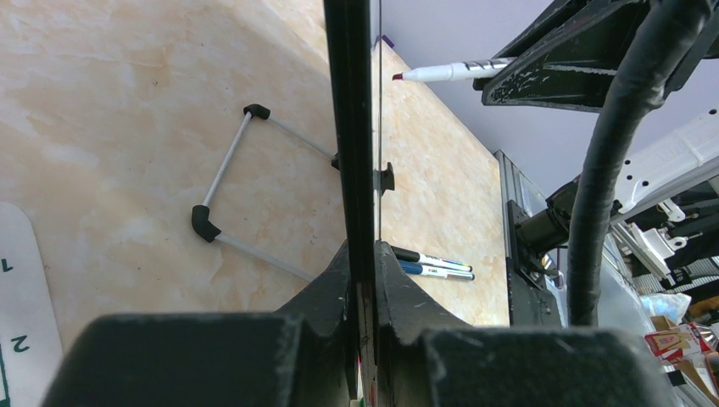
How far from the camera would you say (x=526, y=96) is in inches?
8.96

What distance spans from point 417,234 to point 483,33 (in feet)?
1.76

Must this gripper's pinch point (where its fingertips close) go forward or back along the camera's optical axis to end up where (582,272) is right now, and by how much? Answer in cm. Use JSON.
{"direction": "back", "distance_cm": 5.6}

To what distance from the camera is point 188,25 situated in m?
0.34

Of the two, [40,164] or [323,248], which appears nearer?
[40,164]

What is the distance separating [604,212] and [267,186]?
24.8 cm

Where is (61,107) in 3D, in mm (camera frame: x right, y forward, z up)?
(-181, 215, 57)

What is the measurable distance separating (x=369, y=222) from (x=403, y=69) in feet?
2.29

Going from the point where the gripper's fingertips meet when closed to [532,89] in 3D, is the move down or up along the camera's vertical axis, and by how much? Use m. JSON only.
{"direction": "up", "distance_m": 0.090}

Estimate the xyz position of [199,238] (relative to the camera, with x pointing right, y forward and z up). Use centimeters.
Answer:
(-10.5, 23.0, -2.2)

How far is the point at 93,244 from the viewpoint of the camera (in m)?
0.19

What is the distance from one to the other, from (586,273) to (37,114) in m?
0.28

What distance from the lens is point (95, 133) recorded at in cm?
22.1

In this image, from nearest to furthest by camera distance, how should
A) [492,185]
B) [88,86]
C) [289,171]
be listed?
[88,86] → [289,171] → [492,185]

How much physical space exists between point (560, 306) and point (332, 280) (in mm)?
590

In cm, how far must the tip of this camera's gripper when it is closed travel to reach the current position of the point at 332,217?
18.3

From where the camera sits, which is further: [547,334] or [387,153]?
[387,153]

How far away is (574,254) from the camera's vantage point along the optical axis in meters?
0.09

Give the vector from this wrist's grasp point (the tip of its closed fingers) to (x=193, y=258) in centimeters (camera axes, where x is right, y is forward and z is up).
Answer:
(-10.4, 7.1, -1.4)

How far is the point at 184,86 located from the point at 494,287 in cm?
41.5

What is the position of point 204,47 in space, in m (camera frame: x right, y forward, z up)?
(-0.149, 0.335, 0.144)

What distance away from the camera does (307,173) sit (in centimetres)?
33.6

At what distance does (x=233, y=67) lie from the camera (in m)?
0.35

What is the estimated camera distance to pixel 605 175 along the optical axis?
81mm

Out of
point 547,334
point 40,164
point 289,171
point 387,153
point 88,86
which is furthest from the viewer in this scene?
point 387,153

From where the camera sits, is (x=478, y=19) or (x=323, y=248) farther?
(x=478, y=19)

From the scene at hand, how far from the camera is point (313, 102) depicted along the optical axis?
0.41 m
